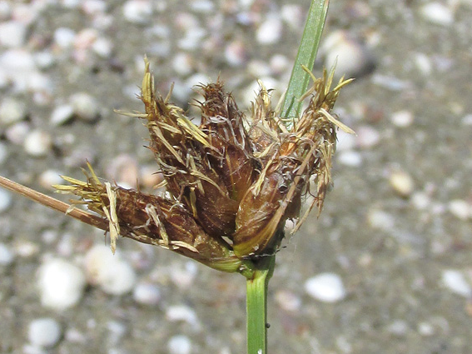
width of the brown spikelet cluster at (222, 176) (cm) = 3.1
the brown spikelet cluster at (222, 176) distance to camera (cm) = 14.0
